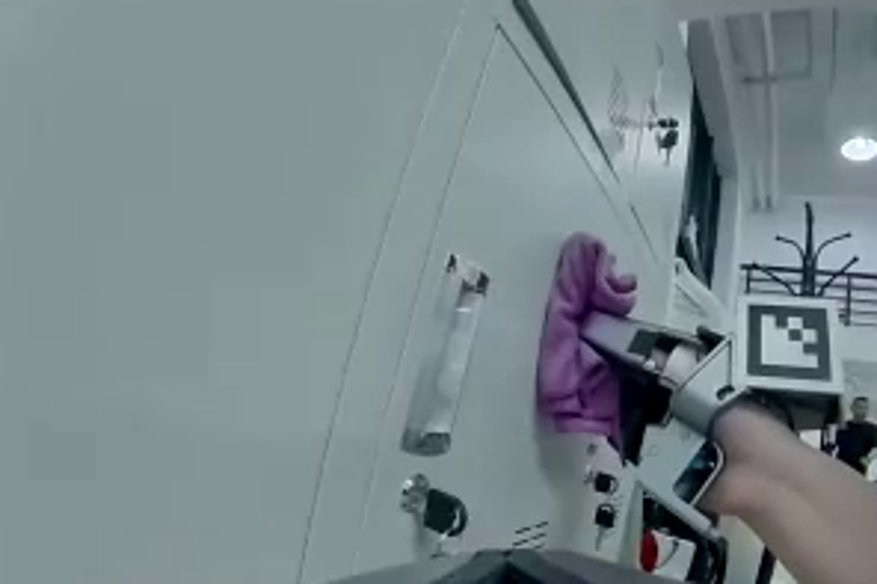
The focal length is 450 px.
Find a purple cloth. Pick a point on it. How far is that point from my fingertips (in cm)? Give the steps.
Where the fingertips would meet: at (533, 541), depth ≈ 11.0 cm
Purple cloth: at (576, 386), depth ≈ 33.9 cm
Forward = object depth − fingertip depth = 33.9 − 11.0 = 22.9 cm
Right of the fingertips ≈ 4.9 cm
Down from the fingertips ≈ -1.4 cm
Straight-line distance = √(forward² + right² + down²) = √(22.9² + 4.9² + (-1.4)²) = 23.5 cm
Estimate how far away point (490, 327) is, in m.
0.280
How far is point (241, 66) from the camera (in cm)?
12.6
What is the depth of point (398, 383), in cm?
21.5
